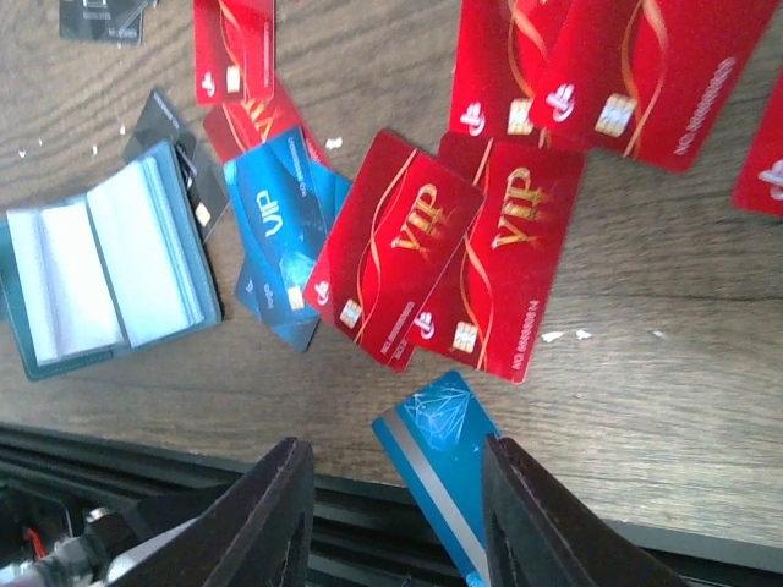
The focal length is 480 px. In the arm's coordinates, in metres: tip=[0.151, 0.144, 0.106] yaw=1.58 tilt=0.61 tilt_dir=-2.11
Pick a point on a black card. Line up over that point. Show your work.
Black card: at (162, 122)
Spot straight below the gripper: (530, 357)
Error right in the picture: about -0.206 m
Error up in the picture: about 0.106 m
Picture right, in the arm's axes = (cos(yaw), sin(yaw)) = (cos(1.58), sin(1.58)) = (-0.009, 1.000)
Picture up, in the arm's axes = (-sin(yaw), cos(yaw)) = (-1.000, -0.009)
Move = error right * picture right + error up * picture up = -0.206 * (-0.009, 1.000) + 0.106 * (-1.000, -0.009) = (-0.104, -0.207) m
Goal = tip + move = (0.151, 0.144) + (-0.104, -0.207) = (0.047, -0.063) m
Length of the move = sqrt((-0.104)^2 + (-0.207)^2) = 0.232 m
Already lined up (within 0.02 m)? 0.232 >= 0.02, so no
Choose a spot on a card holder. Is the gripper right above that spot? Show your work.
Card holder: at (169, 204)
Spot straight below the gripper: (530, 357)
Error right in the picture: about -0.195 m
Error up in the picture: about 0.060 m
Picture right, in the arm's axes = (cos(yaw), sin(yaw)) = (cos(1.58), sin(1.58)) = (-0.009, 1.000)
Picture up, in the arm's axes = (-sin(yaw), cos(yaw)) = (-1.000, -0.009)
Move = error right * picture right + error up * picture up = -0.195 * (-0.009, 1.000) + 0.060 * (-1.000, -0.009) = (-0.058, -0.196) m
Goal = tip + move = (0.151, 0.144) + (-0.058, -0.196) = (0.093, -0.052) m
Length of the move = sqrt((-0.058)^2 + (-0.196)^2) = 0.204 m
Lined up (within 0.02 m)? 0.204 >= 0.02, so no
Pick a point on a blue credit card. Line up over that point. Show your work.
Blue credit card: at (270, 182)
Spot straight below the gripper: (530, 357)
Error right in the picture: about -0.124 m
Error up in the picture: about 0.068 m
Picture right, in the arm's axes = (cos(yaw), sin(yaw)) = (cos(1.58), sin(1.58)) = (-0.009, 1.000)
Picture up, in the arm's axes = (-sin(yaw), cos(yaw)) = (-1.000, -0.009)
Move = error right * picture right + error up * picture up = -0.124 * (-0.009, 1.000) + 0.068 * (-1.000, -0.009) = (-0.067, -0.125) m
Goal = tip + move = (0.151, 0.144) + (-0.067, -0.125) = (0.084, 0.019) m
Length of the move = sqrt((-0.067)^2 + (-0.125)^2) = 0.142 m
Already lined up (within 0.02 m)? 0.142 >= 0.02, so no
